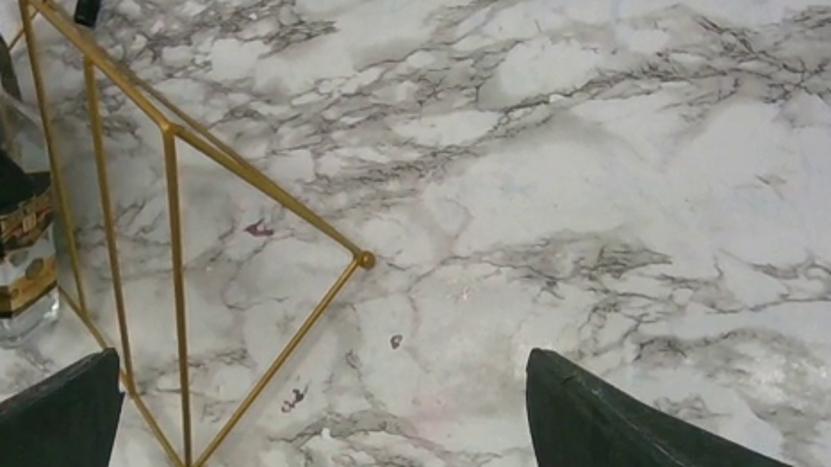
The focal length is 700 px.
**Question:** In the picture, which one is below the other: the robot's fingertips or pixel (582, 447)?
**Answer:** pixel (582, 447)

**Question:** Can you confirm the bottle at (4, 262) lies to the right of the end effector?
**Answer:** no

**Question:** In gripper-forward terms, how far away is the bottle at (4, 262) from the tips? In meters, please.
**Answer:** 0.26

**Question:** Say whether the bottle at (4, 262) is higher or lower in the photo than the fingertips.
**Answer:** higher

